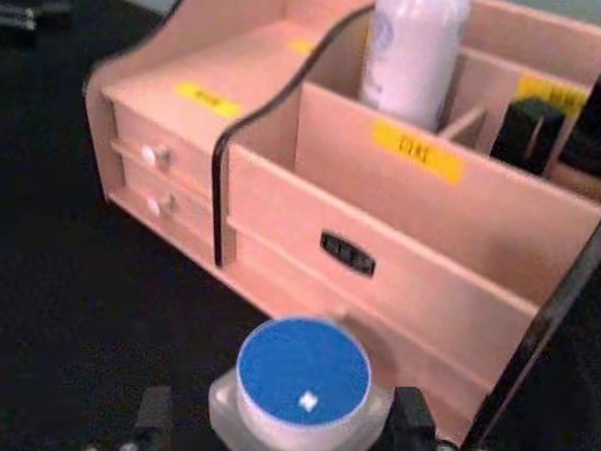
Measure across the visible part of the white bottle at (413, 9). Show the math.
Actual size ~ 4.1 cm
Endpoints: (377, 1), (464, 22)
Size in pixels = sqrt((464 - 377)**2 + (22 - 1)**2) = 89 px
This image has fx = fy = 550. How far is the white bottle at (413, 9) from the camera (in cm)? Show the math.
Distance from the camera = focal length * actual size / size in pixels = 550 * 4.1 / 89 = 25.3 cm
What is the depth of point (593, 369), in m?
0.29
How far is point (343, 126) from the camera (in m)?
0.29
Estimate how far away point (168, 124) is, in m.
0.31
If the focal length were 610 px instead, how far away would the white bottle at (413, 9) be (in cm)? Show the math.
Distance from the camera = focal length * actual size / size in pixels = 610 * 4.1 / 89 = 28.1 cm
